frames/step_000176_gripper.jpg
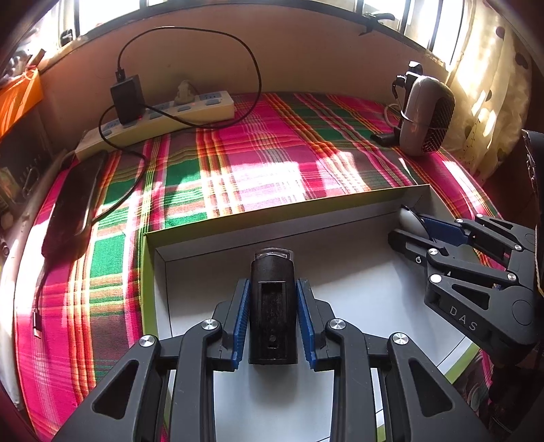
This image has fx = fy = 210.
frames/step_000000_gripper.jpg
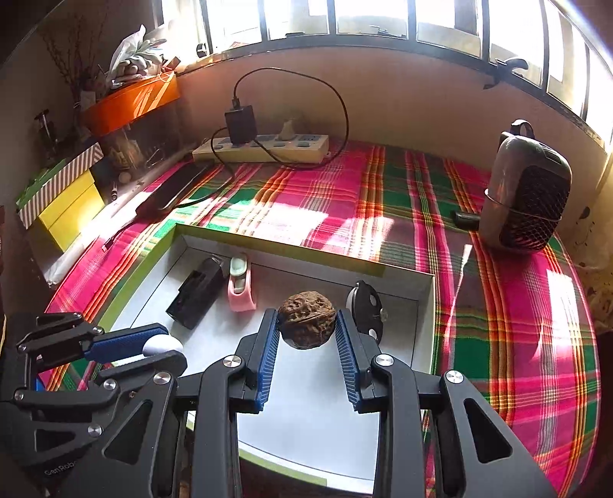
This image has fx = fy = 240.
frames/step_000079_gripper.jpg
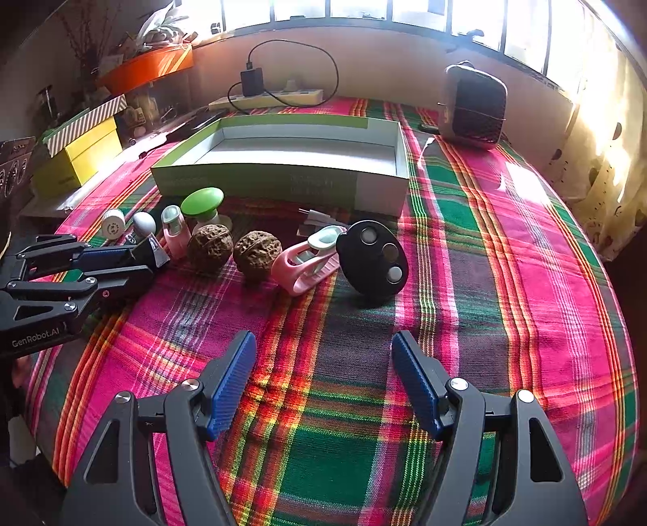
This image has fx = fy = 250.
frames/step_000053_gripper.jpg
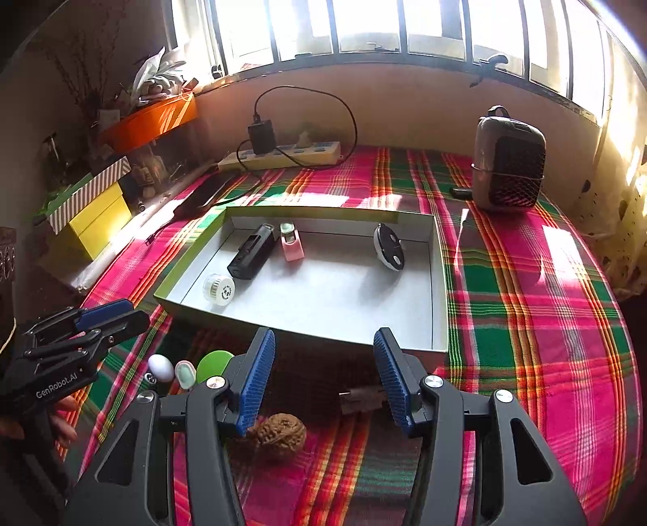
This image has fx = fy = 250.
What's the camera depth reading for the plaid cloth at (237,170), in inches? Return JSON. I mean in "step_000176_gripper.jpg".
{"estimate_in": 7.7}
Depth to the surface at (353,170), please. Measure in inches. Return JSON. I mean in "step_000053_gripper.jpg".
{"estimate_in": 15.9}
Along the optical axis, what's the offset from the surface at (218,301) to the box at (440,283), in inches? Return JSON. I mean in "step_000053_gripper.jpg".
{"estimate_in": -1.1}
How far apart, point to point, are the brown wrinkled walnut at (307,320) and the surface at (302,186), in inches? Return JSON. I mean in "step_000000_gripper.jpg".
{"estimate_in": 9.2}
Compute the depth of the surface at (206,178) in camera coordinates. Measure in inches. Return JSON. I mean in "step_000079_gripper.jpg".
{"estimate_in": 7.5}
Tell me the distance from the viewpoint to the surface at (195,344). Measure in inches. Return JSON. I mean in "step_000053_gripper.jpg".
{"estimate_in": 7.7}
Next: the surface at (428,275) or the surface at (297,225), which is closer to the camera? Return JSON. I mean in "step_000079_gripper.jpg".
{"estimate": "surface at (428,275)"}
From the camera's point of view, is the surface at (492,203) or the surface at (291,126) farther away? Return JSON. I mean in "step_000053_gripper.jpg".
{"estimate": "surface at (291,126)"}
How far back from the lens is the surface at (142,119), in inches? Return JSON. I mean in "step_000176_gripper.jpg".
{"estimate_in": 8.8}
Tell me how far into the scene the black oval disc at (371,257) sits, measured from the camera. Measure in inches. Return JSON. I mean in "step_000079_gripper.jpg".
{"estimate_in": 5.2}
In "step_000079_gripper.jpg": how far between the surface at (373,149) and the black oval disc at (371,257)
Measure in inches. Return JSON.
{"estimate_in": 7.7}
